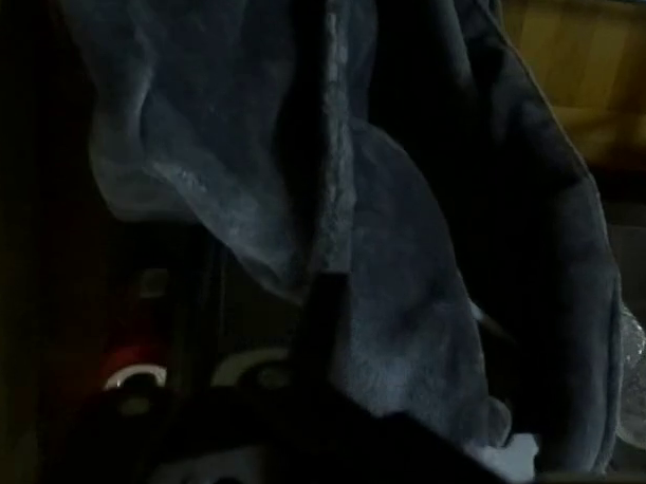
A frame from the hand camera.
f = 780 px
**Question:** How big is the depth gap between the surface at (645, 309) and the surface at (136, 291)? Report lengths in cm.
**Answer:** 9.9cm

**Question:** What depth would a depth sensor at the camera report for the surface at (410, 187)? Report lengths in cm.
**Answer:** 36.3cm

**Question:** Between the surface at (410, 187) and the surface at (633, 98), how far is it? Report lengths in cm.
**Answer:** 83.1cm

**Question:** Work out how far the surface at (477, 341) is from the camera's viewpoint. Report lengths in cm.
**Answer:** 31.5cm

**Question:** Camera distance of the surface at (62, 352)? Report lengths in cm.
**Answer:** 106.1cm

